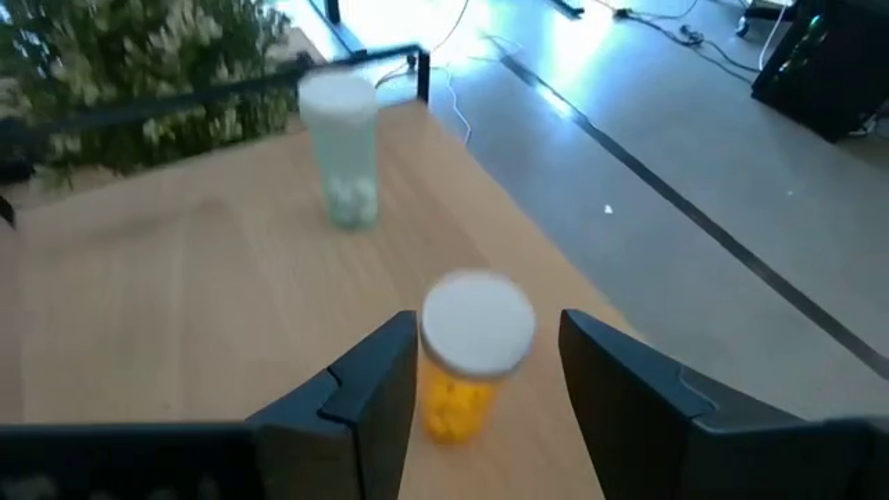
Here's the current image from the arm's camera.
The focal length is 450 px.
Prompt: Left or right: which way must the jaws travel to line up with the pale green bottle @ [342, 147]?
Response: left

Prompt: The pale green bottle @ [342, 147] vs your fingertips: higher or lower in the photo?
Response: higher

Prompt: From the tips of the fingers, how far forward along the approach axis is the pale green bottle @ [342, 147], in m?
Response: 0.072

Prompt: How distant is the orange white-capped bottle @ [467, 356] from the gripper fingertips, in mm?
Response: 15

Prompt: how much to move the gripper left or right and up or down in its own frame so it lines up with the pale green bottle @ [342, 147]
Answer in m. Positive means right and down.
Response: (-0.051, -0.033)

